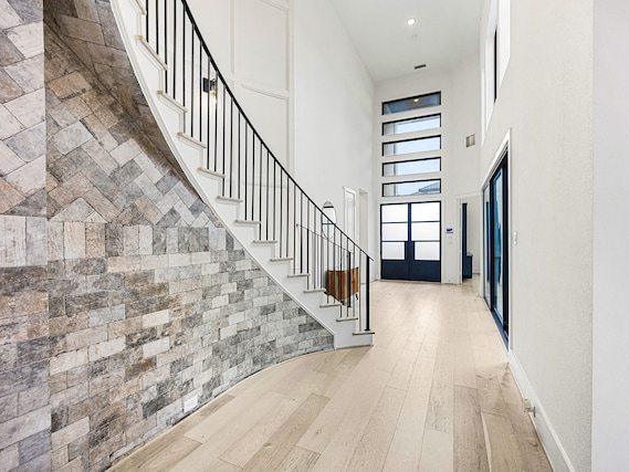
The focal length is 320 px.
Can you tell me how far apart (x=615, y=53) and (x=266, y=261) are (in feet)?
8.66

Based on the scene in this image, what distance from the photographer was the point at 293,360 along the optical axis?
11.0ft

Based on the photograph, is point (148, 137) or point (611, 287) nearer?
point (611, 287)

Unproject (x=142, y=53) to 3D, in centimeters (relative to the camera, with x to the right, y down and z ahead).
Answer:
(-97, -103, 183)

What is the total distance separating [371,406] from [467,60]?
8661 millimetres

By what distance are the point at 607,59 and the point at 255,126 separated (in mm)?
4030

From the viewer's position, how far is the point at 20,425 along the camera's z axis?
1.25 m

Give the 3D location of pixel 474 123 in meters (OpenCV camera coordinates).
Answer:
(4.00, -2.80, 7.82)

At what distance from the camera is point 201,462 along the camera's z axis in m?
1.90

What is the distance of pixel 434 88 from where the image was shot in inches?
337

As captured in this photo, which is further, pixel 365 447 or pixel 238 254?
pixel 238 254

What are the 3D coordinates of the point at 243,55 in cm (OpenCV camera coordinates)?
(-98, -250, 447)

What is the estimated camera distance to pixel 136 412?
80.4 inches

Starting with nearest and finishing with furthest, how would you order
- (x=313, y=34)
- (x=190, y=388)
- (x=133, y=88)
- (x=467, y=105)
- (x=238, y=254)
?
(x=133, y=88) → (x=190, y=388) → (x=238, y=254) → (x=313, y=34) → (x=467, y=105)

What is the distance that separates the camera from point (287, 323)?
10.9 ft

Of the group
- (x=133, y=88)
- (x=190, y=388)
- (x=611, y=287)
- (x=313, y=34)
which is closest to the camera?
(x=611, y=287)

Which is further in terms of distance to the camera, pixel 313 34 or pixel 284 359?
pixel 313 34

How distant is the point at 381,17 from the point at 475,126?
3373 millimetres

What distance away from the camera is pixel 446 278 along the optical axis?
27.3ft

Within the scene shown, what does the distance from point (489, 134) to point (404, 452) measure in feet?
15.1

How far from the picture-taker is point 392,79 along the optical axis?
9101mm

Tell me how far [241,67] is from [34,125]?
12.0 ft

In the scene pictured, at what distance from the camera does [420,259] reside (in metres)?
8.68
